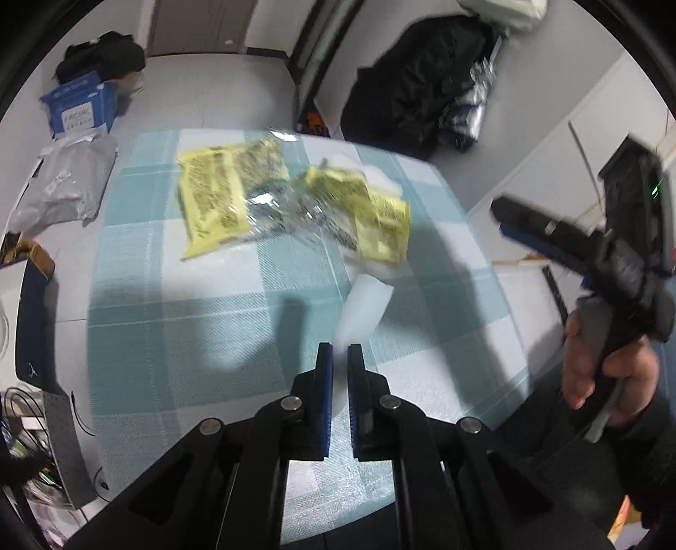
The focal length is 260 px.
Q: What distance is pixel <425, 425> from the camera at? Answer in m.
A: approx. 0.065 metres
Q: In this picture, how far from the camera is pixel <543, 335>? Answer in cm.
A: approx. 114.8 centimetres
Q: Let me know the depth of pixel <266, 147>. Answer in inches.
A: approx. 8.9 inches
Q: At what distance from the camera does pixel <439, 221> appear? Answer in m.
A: approx. 0.326 metres
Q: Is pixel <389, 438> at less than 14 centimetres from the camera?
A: yes
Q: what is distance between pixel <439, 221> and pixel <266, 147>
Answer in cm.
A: approx. 23.7 centimetres
